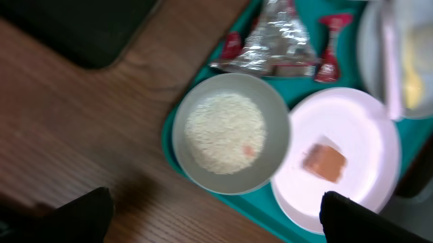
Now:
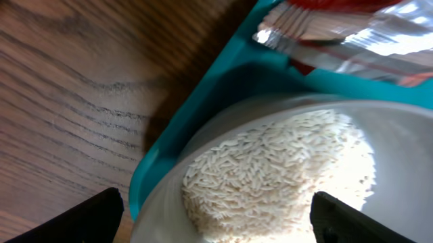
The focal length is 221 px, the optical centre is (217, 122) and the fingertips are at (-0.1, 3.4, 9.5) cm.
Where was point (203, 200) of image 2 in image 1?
[194, 137]
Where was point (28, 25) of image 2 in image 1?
[130, 68]
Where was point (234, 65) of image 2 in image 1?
[204, 77]
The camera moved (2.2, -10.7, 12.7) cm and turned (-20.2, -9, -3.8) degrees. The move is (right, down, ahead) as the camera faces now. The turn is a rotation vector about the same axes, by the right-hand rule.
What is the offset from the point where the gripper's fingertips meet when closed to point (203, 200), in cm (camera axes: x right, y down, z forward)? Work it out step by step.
Same point in image 1: (194, 137)
Lens distortion: small
Corrected for the turn = (194, 137) rotated by (20.2, 9, 3.8) degrees = (231, 57)
Disparity in y = 57 - 200 = -143 px
Pixels from centre = 57 - 122 = -65 px
Depth = (focal length × move down - pixels from centre × move ahead) / disparity = (221 × (-10.7) - (-65) × 12.7) / (-143) = (-2364.7 - (-825.5)) / (-143) = -1539.2 / (-143) = 10.8 cm
Right of the camera = (x - centre x) × depth / focal length = (203 - 217) × 10.8 / 221 = -0.7 cm
Down from the camera = (y - centre y) × depth / focal length = (200 - 122) × 10.8 / 221 = 3.8 cm
Offset = (right, down, depth) - fingertips = (-0.7, 3.8, 10.8) - (-0.1, 3.4, 9.5) = (-0.6, 0.4, 1.3) cm
Would the fingertips close on that exact spot? maybe
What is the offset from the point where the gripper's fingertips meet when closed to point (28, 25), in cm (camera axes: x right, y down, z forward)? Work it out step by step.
Same point in image 1: (130, 68)
Lens distortion: small
Corrected for the turn = (130, 68) rotated by (20.2, 9, 3.8) degrees = (164, -27)
Disparity in x = 164 - 28 = 136 px
Pixels from centre = 164 - 217 = -53 px
Depth = (focal length × move right - pixels from centre × move ahead) / disparity = (221 × 2.2 - (-53) × 12.7) / 136 = (486.2 - (-673.1)) / 136 = 1159.3 / 136 = 8.5 cm
Right of the camera = (x - centre x) × depth / focal length = (28 - 217) × 8.5 / 221 = -7.3 cm
Down from the camera = (y - centre y) × depth / focal length = (25 - 122) × 8.5 / 221 = -3.7 cm
Offset = (right, down, depth) - fingertips = (-7.3, -3.7, 8.5) - (-0.1, 3.4, 9.5) = (-7.2, -7.1, -1.0) cm
Would the fingertips close on that exact spot? no
